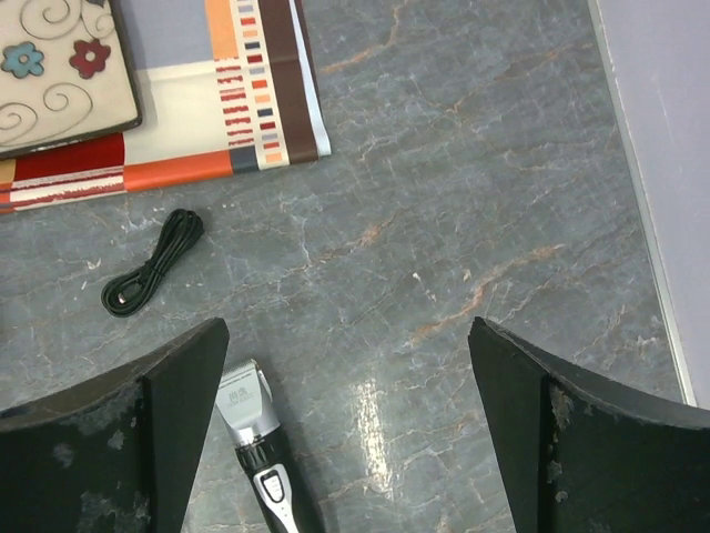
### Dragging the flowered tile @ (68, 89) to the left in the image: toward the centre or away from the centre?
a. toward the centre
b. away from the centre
b. away from the centre

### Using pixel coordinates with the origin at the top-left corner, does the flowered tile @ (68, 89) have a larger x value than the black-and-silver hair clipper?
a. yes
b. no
b. no

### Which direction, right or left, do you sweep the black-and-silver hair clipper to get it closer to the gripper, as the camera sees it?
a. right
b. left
a. right

